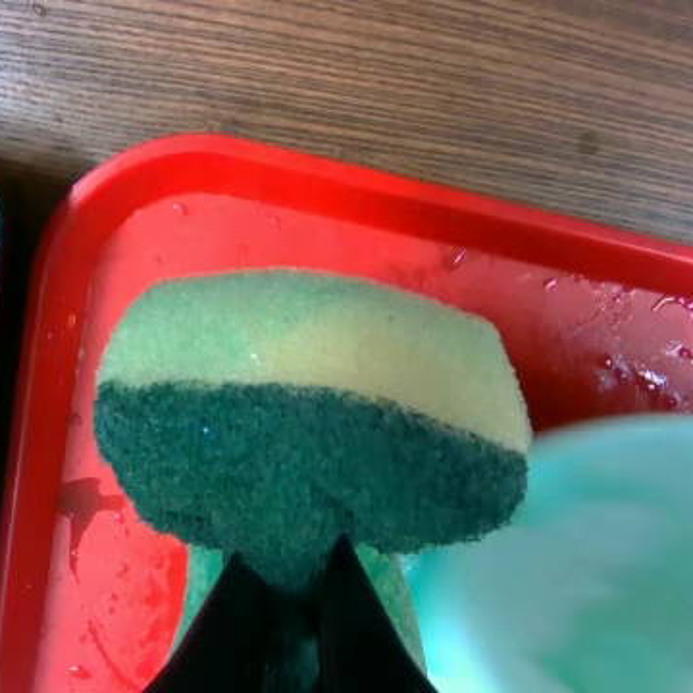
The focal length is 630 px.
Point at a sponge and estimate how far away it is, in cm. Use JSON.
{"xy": [307, 412], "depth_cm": 7.8}
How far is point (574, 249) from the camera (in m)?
0.191
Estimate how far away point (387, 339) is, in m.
0.083
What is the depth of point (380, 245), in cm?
19.2
